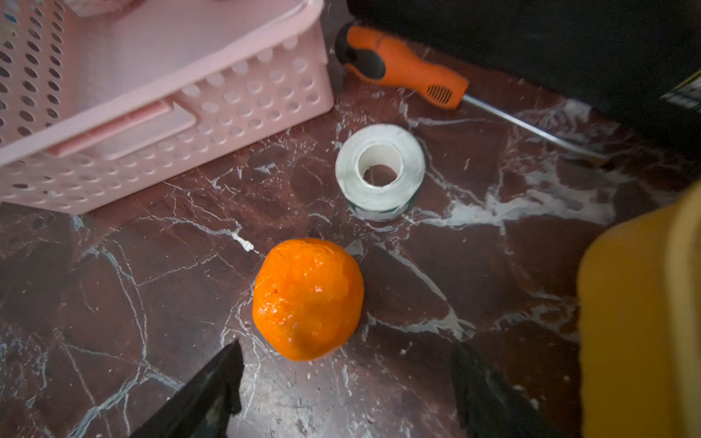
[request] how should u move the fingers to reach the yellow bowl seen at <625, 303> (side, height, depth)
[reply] 12 centimetres right, 1 centimetre up and 1 centimetre forward
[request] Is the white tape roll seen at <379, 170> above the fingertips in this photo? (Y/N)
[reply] Y
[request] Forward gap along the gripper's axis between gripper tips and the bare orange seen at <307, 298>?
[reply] 3 centimetres
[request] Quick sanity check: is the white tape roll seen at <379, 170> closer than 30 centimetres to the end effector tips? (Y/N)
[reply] Y
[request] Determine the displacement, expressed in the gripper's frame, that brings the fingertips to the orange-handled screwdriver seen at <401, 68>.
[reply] 4 centimetres right / 10 centimetres up / 13 centimetres forward
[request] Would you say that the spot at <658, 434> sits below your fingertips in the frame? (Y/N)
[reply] Y
